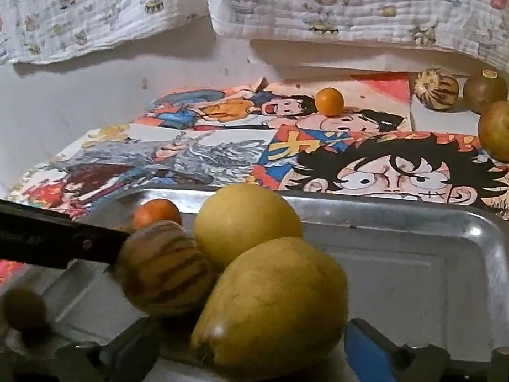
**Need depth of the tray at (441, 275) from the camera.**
21.1 centimetres

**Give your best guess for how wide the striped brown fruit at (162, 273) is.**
4.4 centimetres

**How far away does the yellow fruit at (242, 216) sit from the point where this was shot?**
20.6 centimetres

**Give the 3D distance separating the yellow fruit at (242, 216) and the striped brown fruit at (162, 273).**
4.8 centimetres

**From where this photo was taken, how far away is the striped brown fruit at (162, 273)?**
19.3 centimetres

